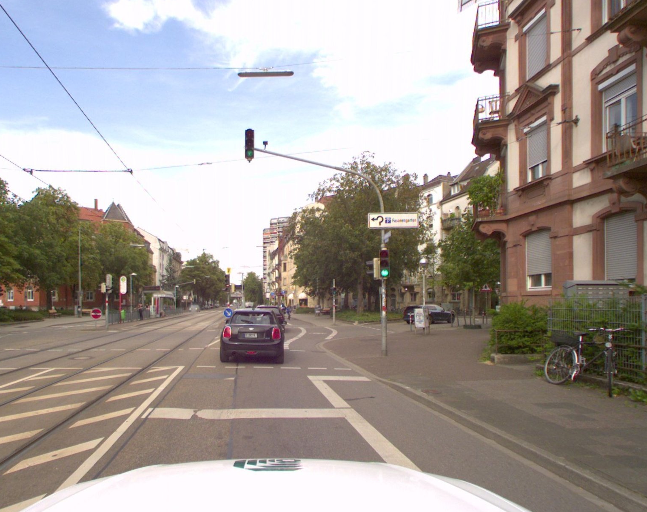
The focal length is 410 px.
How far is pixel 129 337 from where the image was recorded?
713 inches

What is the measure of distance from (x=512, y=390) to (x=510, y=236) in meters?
11.1

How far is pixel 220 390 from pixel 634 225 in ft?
39.0

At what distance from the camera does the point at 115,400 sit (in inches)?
236

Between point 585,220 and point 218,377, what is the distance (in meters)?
12.0

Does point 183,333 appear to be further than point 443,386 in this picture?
Yes

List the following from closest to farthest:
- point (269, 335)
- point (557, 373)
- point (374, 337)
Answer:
point (557, 373) → point (269, 335) → point (374, 337)

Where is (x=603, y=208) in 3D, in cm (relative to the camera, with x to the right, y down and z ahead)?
(777, -120, 1334)

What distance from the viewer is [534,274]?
16040 millimetres

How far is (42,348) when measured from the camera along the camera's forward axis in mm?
12978

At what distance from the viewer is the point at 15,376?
7765mm

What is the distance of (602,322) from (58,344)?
641 inches

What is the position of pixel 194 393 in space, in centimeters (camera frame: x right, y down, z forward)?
(-222, 231, 656)

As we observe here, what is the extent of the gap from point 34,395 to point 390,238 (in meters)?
27.7

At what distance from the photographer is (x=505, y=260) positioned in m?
18.5

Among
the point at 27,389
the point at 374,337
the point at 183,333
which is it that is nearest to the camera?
the point at 27,389

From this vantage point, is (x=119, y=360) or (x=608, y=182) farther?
(x=608, y=182)

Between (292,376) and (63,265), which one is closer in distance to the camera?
(292,376)

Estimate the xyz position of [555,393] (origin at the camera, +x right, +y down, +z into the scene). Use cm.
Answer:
(357, 217, 695)

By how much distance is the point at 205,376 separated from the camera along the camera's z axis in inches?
321

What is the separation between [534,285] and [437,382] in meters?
10.0

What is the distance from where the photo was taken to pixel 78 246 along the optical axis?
42.9 metres

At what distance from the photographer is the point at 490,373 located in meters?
8.79
